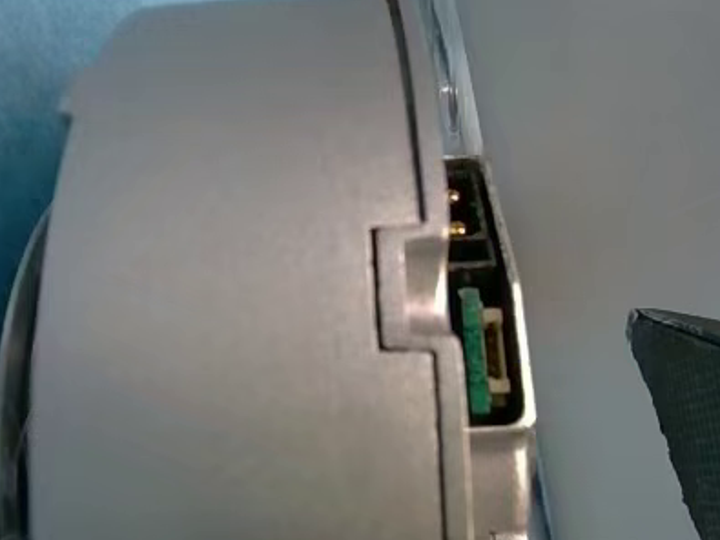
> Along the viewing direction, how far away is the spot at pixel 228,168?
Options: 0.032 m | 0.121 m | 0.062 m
0.062 m
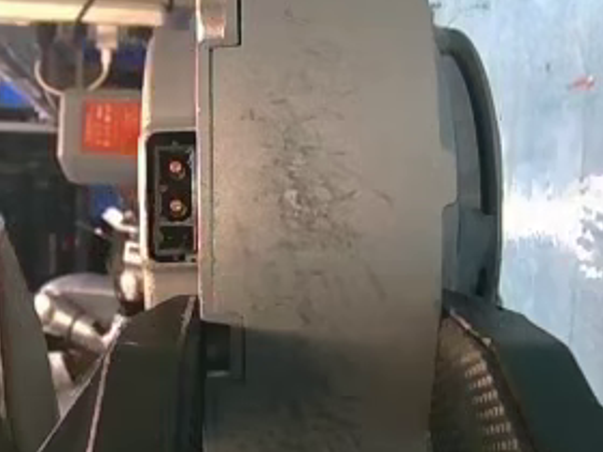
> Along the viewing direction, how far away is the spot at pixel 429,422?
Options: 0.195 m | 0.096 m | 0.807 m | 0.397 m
0.096 m
